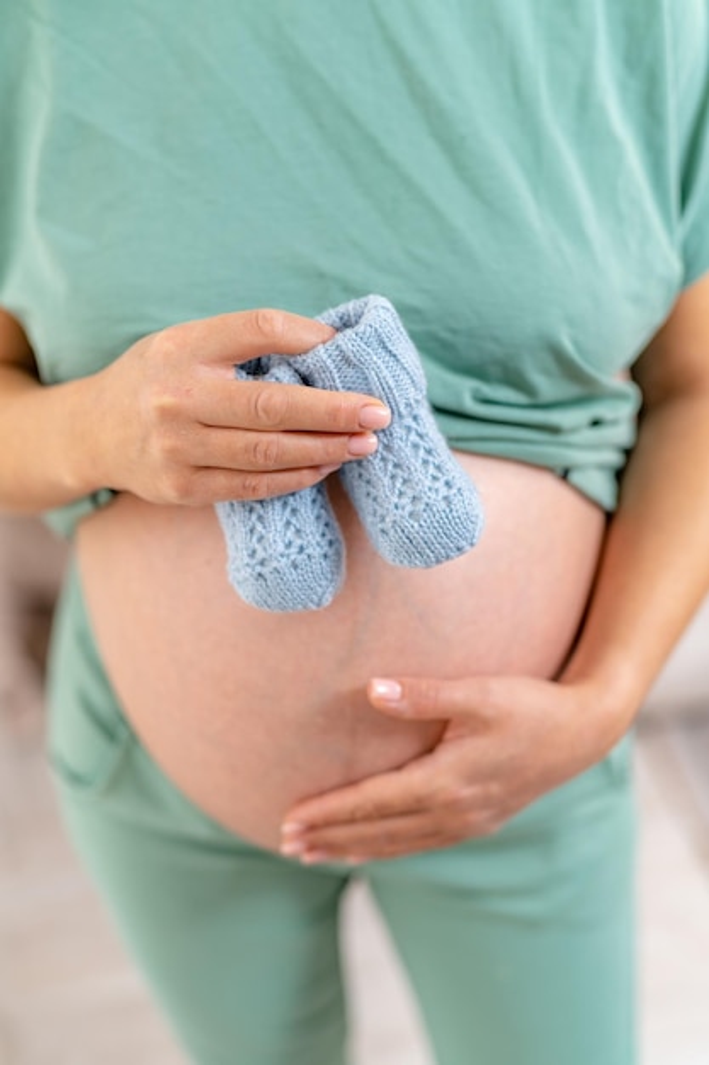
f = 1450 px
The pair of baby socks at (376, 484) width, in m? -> 0.140 m.
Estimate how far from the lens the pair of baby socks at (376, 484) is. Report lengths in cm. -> 71.1 cm.
